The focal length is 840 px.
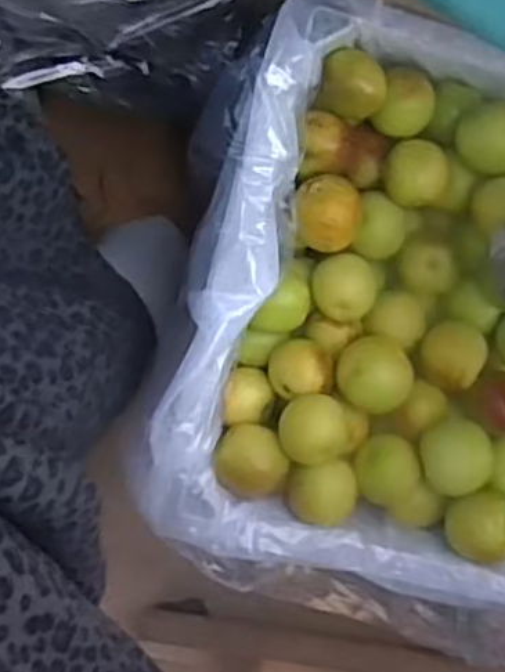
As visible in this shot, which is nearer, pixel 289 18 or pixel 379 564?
pixel 289 18

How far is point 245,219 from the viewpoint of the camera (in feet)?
1.360

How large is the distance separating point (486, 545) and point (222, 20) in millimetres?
316

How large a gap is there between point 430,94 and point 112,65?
0.179 meters

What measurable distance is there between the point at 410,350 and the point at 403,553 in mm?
107

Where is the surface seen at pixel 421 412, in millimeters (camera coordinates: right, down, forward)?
(92, 41, 460)

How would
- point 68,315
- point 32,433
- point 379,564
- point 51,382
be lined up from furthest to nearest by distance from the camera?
1. point 379,564
2. point 68,315
3. point 51,382
4. point 32,433

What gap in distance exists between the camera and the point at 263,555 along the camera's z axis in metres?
0.440

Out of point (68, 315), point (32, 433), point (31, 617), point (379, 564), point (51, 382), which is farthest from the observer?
point (379, 564)

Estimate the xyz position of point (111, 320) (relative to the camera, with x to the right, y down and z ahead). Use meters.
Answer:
(-0.071, -0.009, 0.440)

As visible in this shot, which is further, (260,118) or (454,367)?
(454,367)

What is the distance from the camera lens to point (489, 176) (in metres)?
0.445

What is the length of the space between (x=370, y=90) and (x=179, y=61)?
114 millimetres

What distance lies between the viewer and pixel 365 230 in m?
0.449

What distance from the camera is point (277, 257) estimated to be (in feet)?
1.409

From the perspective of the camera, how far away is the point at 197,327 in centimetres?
42.8

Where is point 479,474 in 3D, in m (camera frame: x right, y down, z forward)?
(0.122, 0.074, 0.454)

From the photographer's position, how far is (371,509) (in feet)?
1.606

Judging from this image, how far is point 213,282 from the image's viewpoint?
1.393ft

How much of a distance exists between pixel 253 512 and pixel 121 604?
27.6 centimetres

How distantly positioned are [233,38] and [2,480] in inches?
10.92

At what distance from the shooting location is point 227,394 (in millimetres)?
457

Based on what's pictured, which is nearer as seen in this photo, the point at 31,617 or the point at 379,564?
the point at 31,617
